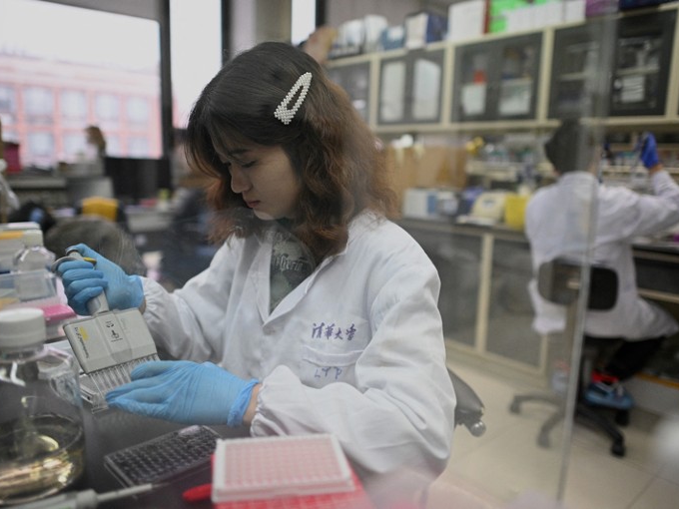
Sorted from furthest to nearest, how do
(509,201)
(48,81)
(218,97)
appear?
(509,201) → (48,81) → (218,97)

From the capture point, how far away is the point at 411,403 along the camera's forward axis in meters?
0.56

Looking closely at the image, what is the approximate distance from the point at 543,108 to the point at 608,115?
1.31 ft

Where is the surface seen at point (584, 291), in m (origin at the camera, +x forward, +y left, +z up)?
(1.94, -0.97, -0.15)

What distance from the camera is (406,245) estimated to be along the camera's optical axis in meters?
0.72

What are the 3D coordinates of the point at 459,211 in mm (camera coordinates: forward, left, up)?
(3317, -817, 295)

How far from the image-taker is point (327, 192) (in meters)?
0.67

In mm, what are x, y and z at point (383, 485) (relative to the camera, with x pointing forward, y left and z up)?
(454, -41, -215)

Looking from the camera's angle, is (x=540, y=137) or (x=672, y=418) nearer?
(x=672, y=418)

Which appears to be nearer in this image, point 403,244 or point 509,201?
point 403,244

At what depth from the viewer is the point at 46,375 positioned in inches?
19.4

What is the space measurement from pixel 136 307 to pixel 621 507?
1.98 metres

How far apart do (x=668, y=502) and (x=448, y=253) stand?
1.69 metres

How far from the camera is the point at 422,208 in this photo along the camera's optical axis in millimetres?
3404

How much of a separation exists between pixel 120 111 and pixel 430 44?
9.40 ft

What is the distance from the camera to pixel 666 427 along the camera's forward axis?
2.40 meters

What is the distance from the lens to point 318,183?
651mm

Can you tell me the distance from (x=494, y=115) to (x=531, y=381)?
175 centimetres

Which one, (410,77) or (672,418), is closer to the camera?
(672,418)

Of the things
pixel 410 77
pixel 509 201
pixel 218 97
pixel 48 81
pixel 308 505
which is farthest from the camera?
pixel 410 77

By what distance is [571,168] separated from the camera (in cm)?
238

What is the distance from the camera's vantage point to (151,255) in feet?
2.63

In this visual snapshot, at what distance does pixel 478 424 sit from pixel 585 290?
1.16 m
